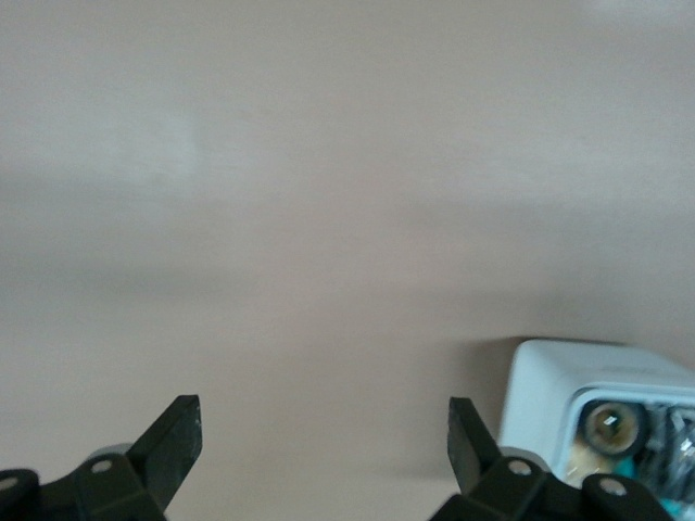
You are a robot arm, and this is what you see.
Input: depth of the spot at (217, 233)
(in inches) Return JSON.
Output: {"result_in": 16.3}
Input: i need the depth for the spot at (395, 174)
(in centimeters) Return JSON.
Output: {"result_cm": 40.3}
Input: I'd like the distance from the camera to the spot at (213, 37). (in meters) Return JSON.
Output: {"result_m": 0.379}
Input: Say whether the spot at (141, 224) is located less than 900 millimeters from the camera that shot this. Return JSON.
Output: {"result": true}
